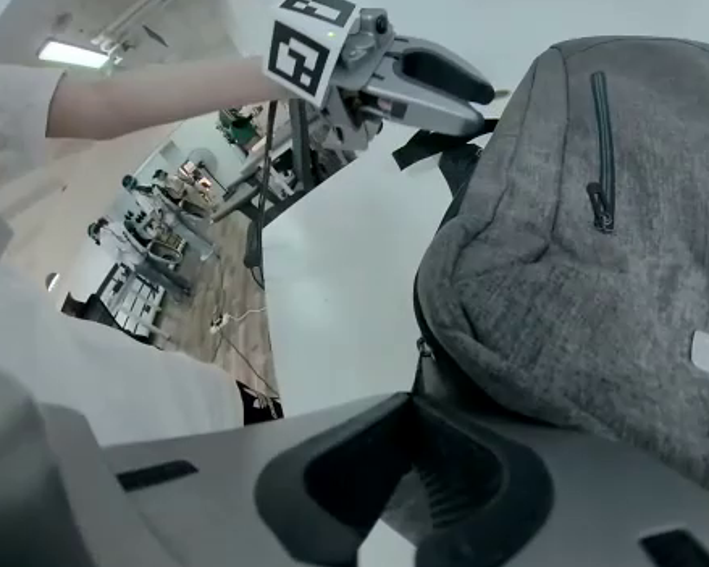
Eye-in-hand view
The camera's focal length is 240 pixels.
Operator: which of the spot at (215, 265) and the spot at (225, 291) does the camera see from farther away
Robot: The spot at (215, 265)
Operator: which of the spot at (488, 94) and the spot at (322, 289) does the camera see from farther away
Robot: The spot at (322, 289)
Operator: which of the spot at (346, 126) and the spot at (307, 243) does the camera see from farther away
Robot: The spot at (307, 243)
